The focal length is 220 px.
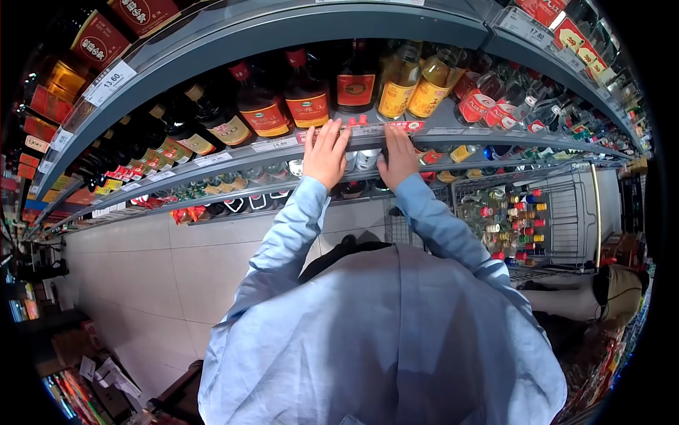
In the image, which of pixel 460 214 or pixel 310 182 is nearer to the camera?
pixel 310 182

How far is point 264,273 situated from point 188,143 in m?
0.319

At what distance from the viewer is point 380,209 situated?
128.6 centimetres

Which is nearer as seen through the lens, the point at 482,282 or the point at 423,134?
the point at 482,282

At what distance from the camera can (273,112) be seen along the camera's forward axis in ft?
1.222

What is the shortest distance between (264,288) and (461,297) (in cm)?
26.4

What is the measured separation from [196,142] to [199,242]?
119.5cm

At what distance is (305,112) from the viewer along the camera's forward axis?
0.392 meters

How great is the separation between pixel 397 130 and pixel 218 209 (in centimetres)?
99.6

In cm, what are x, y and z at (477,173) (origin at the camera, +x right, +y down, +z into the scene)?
(83.6, -20.8, 99.5)

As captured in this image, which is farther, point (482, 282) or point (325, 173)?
point (325, 173)

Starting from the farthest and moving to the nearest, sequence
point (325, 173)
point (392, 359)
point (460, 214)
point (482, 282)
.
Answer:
point (460, 214)
point (325, 173)
point (482, 282)
point (392, 359)

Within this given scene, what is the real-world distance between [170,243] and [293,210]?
1500 millimetres

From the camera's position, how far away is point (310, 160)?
426mm

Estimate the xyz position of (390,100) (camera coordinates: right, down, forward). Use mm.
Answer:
(126, -222, 387)

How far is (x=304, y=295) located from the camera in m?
0.210

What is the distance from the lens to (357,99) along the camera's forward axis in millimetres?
424

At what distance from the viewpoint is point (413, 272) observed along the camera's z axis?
23.6 centimetres

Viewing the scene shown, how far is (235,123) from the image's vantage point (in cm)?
37.8

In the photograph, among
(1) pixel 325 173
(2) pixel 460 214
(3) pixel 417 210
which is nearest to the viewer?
(3) pixel 417 210

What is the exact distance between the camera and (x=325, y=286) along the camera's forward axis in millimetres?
218

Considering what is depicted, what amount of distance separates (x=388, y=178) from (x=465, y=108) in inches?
11.10

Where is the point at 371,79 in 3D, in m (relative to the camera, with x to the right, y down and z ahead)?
(0.082, -0.246, 0.352)
